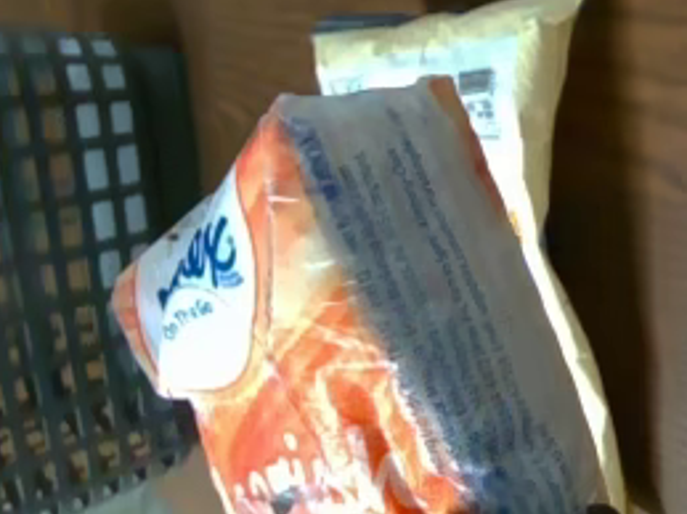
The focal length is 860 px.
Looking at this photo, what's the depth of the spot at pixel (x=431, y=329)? 3.7 inches
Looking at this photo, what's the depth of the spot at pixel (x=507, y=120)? 10.8 inches
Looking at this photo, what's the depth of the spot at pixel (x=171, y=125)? 25.9 inches
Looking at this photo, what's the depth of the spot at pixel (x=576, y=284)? 12.7 inches
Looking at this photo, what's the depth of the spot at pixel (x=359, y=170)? 3.8 inches
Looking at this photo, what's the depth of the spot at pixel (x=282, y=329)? 4.2 inches
